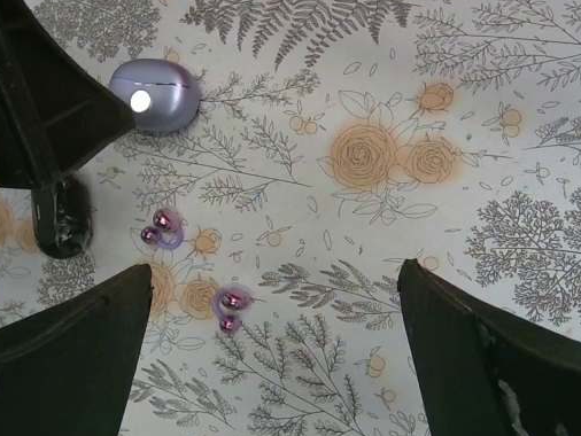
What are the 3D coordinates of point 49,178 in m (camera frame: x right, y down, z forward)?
(-0.100, -0.016, 0.183)

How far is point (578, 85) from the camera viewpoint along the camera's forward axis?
26.0 centimetres

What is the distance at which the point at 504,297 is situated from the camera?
26.2cm

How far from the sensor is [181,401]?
302 millimetres

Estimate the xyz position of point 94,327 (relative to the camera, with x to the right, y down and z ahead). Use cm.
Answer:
(-4.5, 2.5, 10.2)

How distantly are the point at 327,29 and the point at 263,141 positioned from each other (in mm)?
85

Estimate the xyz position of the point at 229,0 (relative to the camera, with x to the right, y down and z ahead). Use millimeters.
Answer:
(-43, -152, 313)

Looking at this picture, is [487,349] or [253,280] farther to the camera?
[253,280]

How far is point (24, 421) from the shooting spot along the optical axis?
0.074 m

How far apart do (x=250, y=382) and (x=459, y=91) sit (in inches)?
8.85

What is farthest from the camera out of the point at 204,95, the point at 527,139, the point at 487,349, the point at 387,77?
the point at 204,95

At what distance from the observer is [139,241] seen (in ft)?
1.038

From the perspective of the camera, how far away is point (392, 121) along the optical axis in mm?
282

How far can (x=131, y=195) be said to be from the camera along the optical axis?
1.051 ft

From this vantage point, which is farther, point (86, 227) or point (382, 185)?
point (86, 227)

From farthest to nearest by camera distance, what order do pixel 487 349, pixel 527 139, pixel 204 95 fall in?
pixel 204 95, pixel 527 139, pixel 487 349

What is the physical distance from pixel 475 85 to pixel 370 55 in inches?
2.64

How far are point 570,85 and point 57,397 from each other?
29.2cm

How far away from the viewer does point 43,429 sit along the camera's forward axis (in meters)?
0.080

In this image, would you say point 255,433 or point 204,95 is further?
point 204,95

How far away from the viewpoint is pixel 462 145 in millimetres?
272

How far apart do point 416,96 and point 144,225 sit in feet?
0.661

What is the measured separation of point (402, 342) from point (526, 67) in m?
0.179
